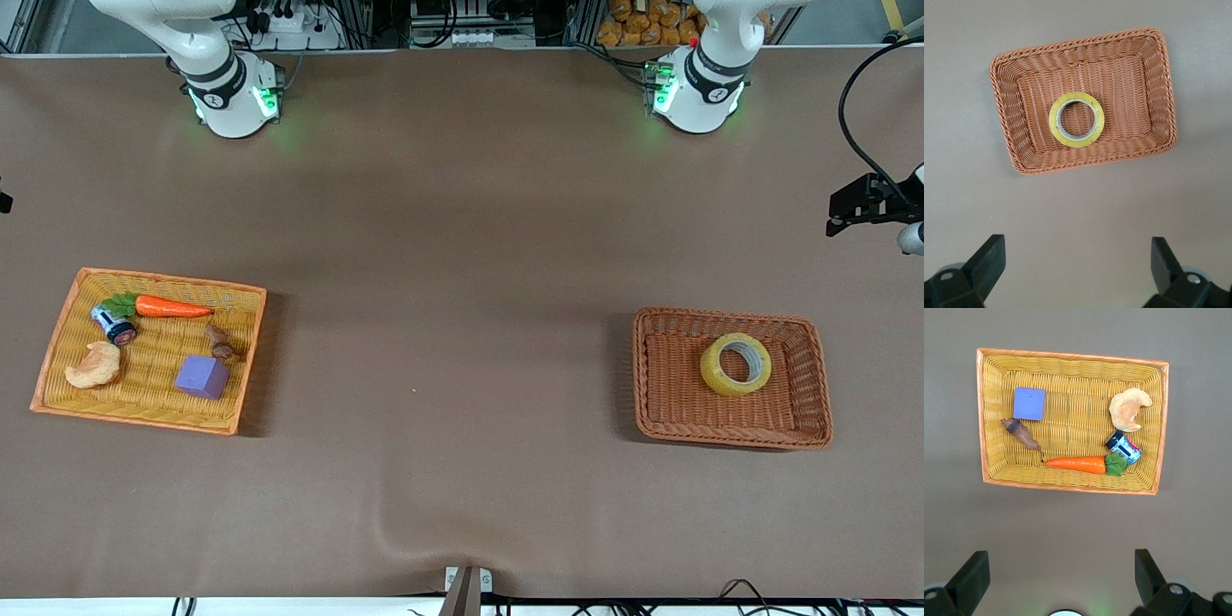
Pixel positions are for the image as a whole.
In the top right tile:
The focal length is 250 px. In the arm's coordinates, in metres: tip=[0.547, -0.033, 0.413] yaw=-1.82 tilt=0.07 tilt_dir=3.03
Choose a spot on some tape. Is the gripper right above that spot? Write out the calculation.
Tape: at (1076, 120)
Spot straight below the gripper: (1087, 159)
Error right in the picture ≈ -0.023 m
Error up in the picture ≈ 0.080 m
Picture right, in the arm's axes = (cos(yaw), sin(yaw)) = (cos(-1.82), sin(-1.82)) = (-0.247, -0.969)
Picture up, in the arm's axes = (-sin(yaw), cos(yaw)) = (0.969, -0.247)
Move = error right × picture right + error up × picture up = -0.023 × (-0.247, -0.969) + 0.080 × (0.969, -0.247) = (0.083, 0.003) m
New position = tip + move = (0.547, -0.033) + (0.083, 0.003) = (0.630, -0.030) m
Distance to move = √(0.083² + 0.003²) = 0.083 m
Lined up (within 0.02 m)? 0.083 ≥ 0.02, so no
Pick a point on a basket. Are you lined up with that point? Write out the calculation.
Basket: at (1008, 108)
Spot straight below the gripper: (1087, 159)
Error right in the picture ≈ -0.159 m
Error up in the picture ≈ 0.108 m
Picture right, in the arm's axes = (cos(yaw), sin(yaw)) = (cos(-1.82), sin(-1.82)) = (-0.247, -0.969)
Picture up, in the arm's axes = (-sin(yaw), cos(yaw)) = (0.969, -0.247)
Move = error right × picture right + error up × picture up = -0.159 × (-0.247, -0.969) + 0.108 × (0.969, -0.247) = (0.144, 0.127) m
New position = tip + move = (0.547, -0.033) + (0.144, 0.127) = (0.691, 0.094) m
Distance to move = √(0.144² + 0.127²) = 0.192 m
Lined up (within 0.02 m)? 0.192 ≥ 0.02, so no
